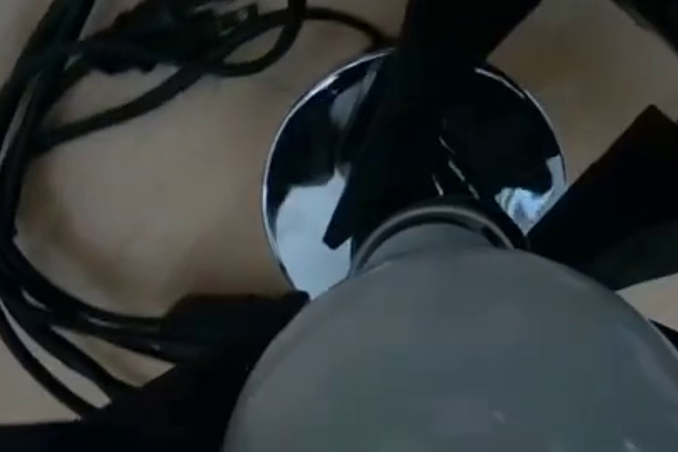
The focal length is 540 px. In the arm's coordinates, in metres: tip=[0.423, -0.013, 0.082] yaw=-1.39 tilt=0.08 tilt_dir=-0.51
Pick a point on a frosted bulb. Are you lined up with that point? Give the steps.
Frosted bulb: pixel (465, 367)
Going straight down, the gripper lands at: (407, 209)
Gap right in the image: about -0.004 m
Gap up in the image: about 0.020 m (measured in the arm's xy plane; from this camera angle, the point appears below the landing spot)
Image right, in the arm's axes = (cos(yaw), sin(yaw)) = (cos(-1.39), sin(-1.39)) = (0.180, -0.984)
Image up, in the arm's axes = (-sin(yaw), cos(yaw)) = (0.984, 0.180)
Move = gap right * image right + gap up * image up = -0.004 * (0.180, -0.984) + 0.020 * (0.984, 0.180) = (0.019, 0.008) m
Goal = tip + move = (0.423, -0.013) + (0.019, 0.008) = (0.442, -0.005) m
Length of the move = sqrt(0.019^2 + 0.008^2) = 0.021 m
Lined up (within 0.02 m)? 0.021 >= 0.02, so no
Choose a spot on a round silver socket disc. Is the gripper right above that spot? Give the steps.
Round silver socket disc: pixel (307, 167)
Going straight down, the gripper lands at: (407, 209)
Gap right in the image: about -0.032 m
Gap up in the image: about 0.015 m
Image right, in the arm's axes = (cos(yaw), sin(yaw)) = (cos(-1.39), sin(-1.39)) = (0.180, -0.984)
Image up, in the arm's axes = (-sin(yaw), cos(yaw)) = (0.984, 0.180)
Move = gap right * image right + gap up * image up = -0.032 * (0.180, -0.984) + 0.015 * (0.984, 0.180) = (0.009, 0.034) m
Goal = tip + move = (0.423, -0.013) + (0.009, 0.034) = (0.432, 0.021) m
Length of the move = sqrt(0.009^2 + 0.034^2) = 0.035 m
Lined up (within 0.02 m)? 0.035 >= 0.02, so no
